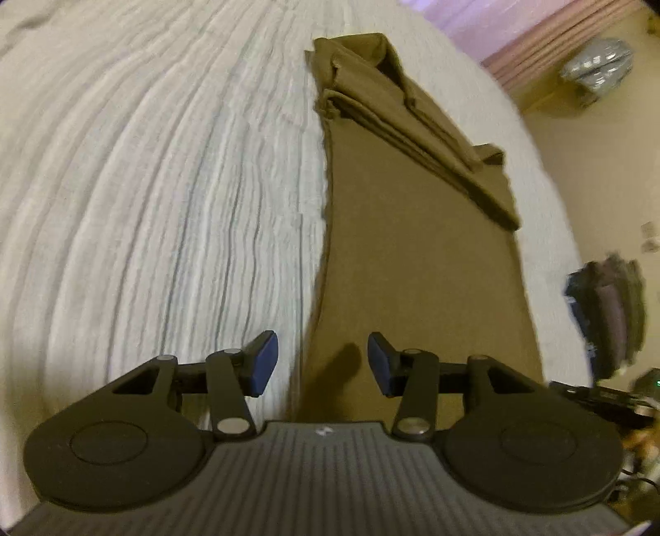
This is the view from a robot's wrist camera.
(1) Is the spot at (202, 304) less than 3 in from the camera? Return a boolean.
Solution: false
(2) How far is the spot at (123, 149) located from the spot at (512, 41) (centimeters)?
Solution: Roughly 193 cm in a straight line.
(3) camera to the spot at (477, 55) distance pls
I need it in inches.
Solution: The depth is 51 in.
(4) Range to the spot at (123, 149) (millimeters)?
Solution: Roughly 142 mm.
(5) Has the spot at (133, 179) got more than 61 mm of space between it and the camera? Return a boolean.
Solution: true
